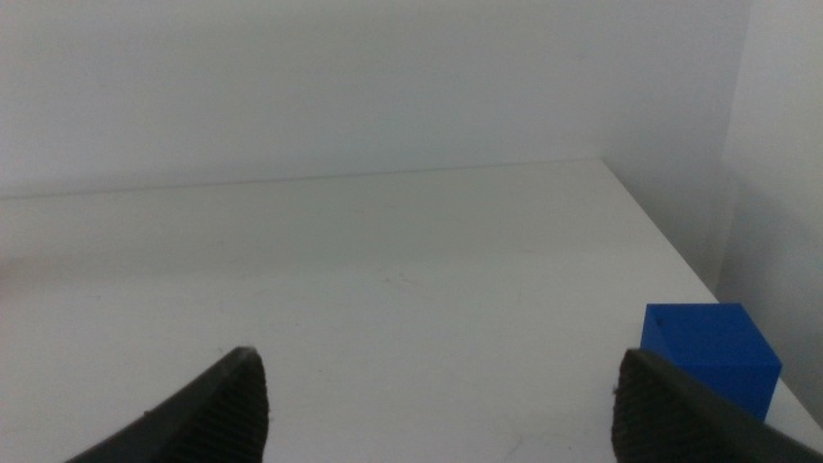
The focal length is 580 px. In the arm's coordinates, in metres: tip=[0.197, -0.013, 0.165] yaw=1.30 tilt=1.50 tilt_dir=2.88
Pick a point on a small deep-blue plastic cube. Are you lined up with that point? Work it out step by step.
Small deep-blue plastic cube: at (710, 354)
Spot straight below the gripper: below the picture
Error right in the picture ≈ 0.130 m
Error up in the picture ≈ 0.140 m
Picture right, in the arm's axes = (cos(yaw), sin(yaw)) = (cos(1.30), sin(1.30)) = (0.267, 0.964)
Picture up, in the arm's axes = (-sin(yaw), cos(yaw)) = (-0.964, 0.267)
Move = error right · picture right + error up · picture up = 0.130 · (0.267, 0.964) + 0.140 · (-0.964, 0.267) = (-0.100, 0.163) m
Target = tip + move = (0.197, -0.013) + (-0.100, 0.163) = (0.097, 0.150) m
Distance to move = √((-0.100)² + 0.163²) = 0.191 m
Lined up (within 0.02 m)? 0.191 ≥ 0.02, so no
